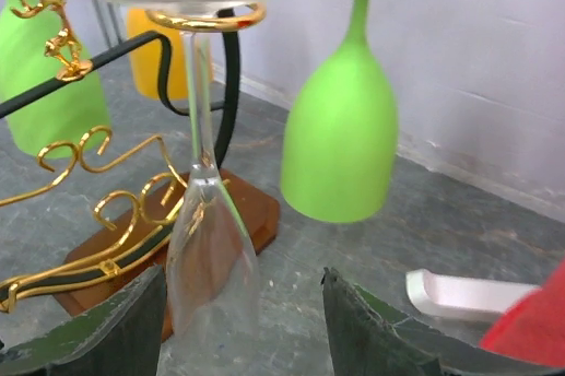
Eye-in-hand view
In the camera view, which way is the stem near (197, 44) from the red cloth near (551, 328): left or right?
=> left
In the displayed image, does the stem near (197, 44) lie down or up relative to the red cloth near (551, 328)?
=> up
